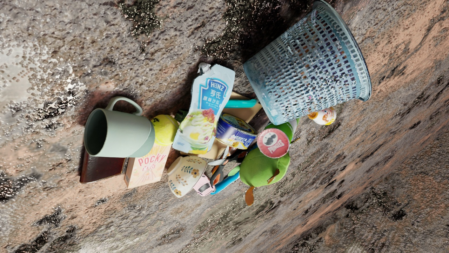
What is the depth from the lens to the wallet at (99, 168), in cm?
66.7
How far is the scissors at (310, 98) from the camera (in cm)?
89.2
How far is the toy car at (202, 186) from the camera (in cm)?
96.4
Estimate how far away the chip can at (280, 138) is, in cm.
79.7
